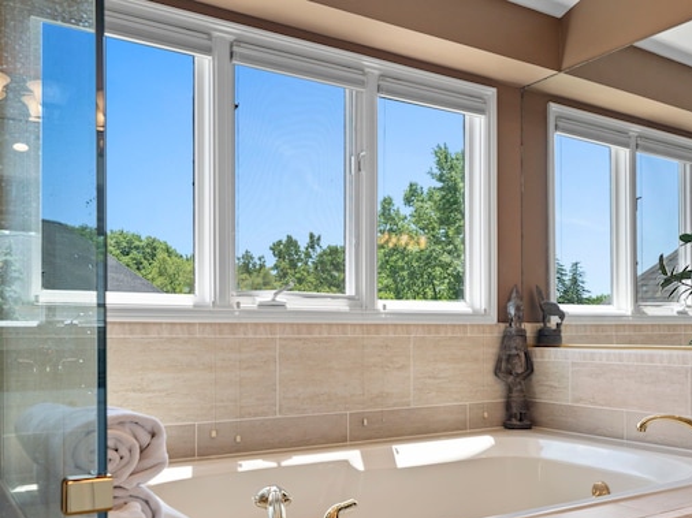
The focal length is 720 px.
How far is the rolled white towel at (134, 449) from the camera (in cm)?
142.4
